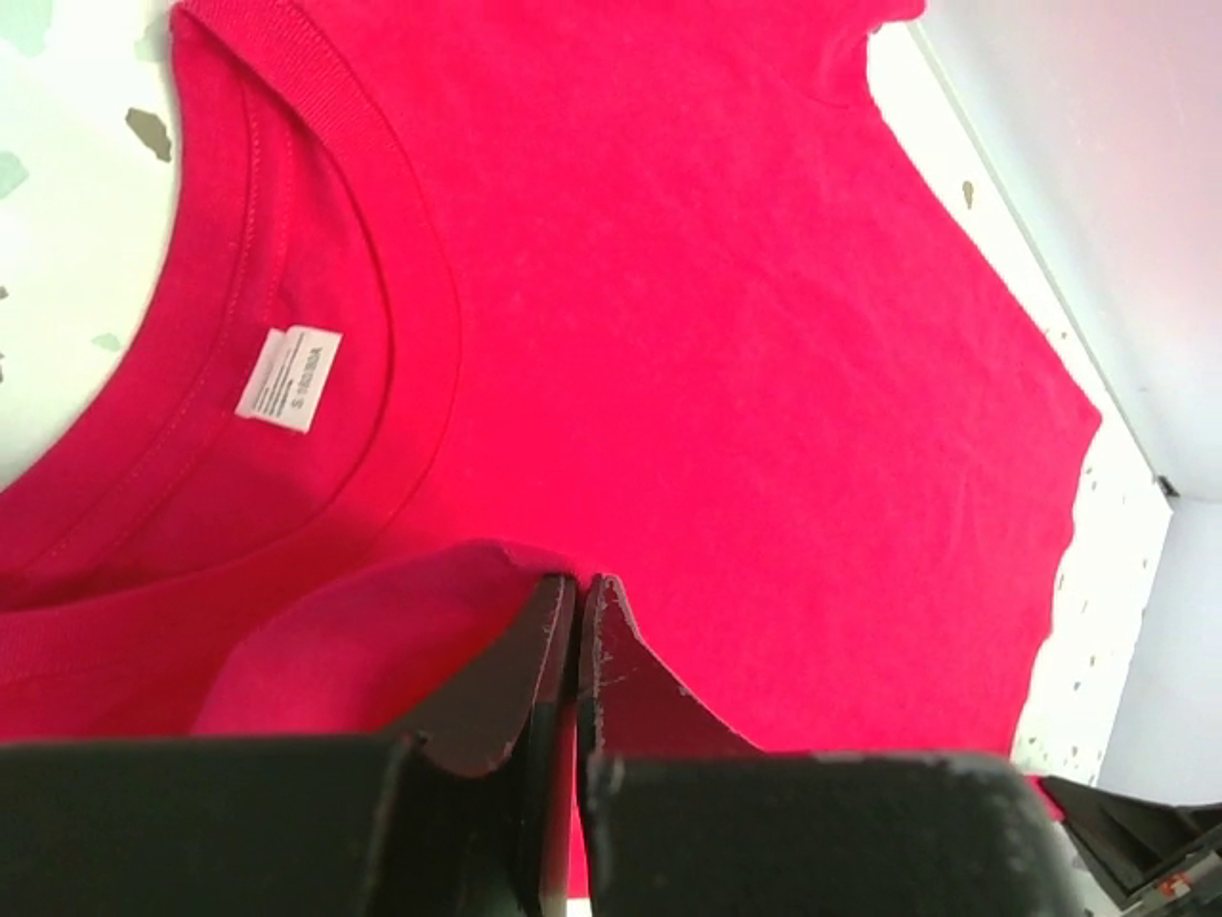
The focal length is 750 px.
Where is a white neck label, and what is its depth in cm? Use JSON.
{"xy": [287, 379], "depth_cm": 17.9}
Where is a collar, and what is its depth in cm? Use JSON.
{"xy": [411, 325], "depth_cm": 22.6}
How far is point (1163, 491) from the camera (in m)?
0.853
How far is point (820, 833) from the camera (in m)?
0.031
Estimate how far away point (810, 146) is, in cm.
33.9
